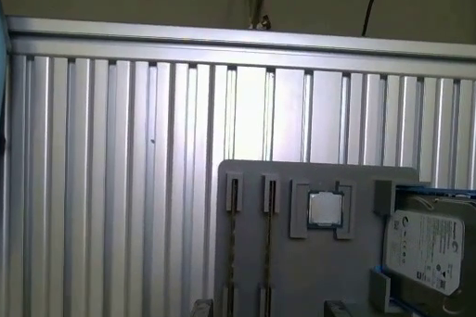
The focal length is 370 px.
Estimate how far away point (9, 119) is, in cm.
35.8
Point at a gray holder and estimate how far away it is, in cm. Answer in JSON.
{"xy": [316, 276], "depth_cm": 37.4}
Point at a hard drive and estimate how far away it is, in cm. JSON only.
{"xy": [437, 258], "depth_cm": 28.4}
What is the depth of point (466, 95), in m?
0.38
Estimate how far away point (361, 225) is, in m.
0.38
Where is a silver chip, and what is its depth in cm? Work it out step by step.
Location: (323, 209)
Edges: (325, 191), (325, 227)
Apparent span = 227 − 191 = 36 px
Physical span ≈ 3.6 cm
Distance = focal length × physical span ÷ apparent span = 370 × 3.6 ÷ 36 = 37.0 cm
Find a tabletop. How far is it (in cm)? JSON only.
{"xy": [113, 202], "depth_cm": 36.7}
